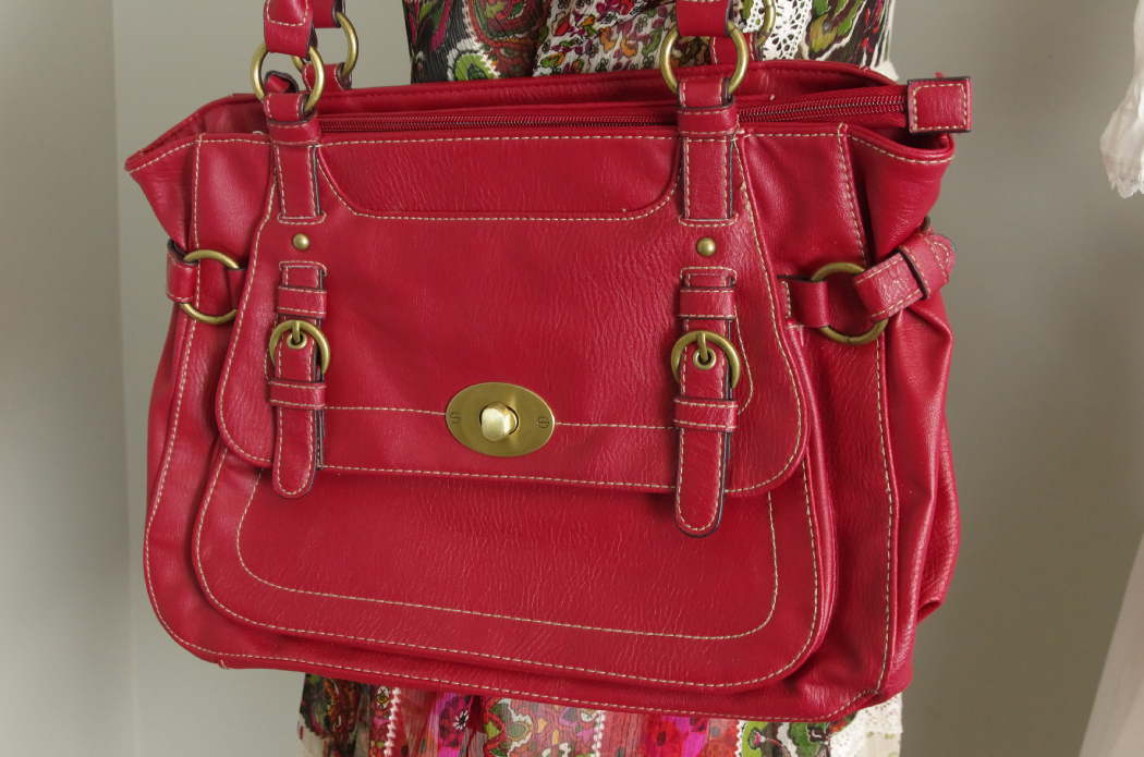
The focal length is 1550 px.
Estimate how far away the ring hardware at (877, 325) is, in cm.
68.4
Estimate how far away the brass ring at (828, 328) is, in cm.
68.4
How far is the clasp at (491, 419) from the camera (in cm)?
73.6
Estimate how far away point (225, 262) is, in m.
0.783
